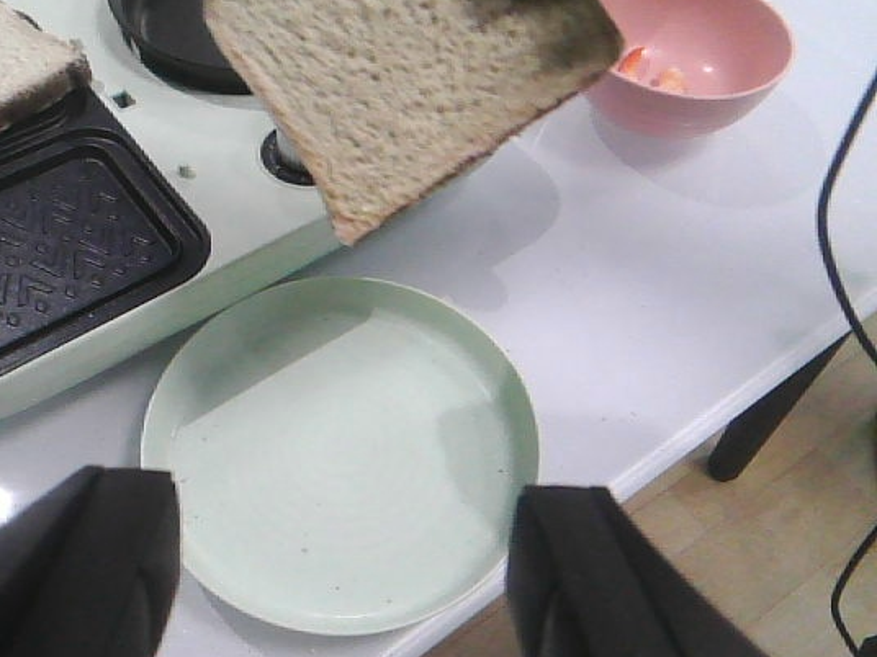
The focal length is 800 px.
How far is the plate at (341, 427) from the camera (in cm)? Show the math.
Actual span ≈ 18.0 cm
Opposite edges: (275, 286), (415, 621)
Span in pixels = sqrt((415 - 275)^2 + (621 - 286)^2) = 363 px
Distance = focal length * actual span / span in pixels = 800 * 18.0 / 363 = 39.7 cm
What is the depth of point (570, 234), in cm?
47.5
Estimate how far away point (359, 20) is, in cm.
26.2
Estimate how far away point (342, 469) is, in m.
0.379
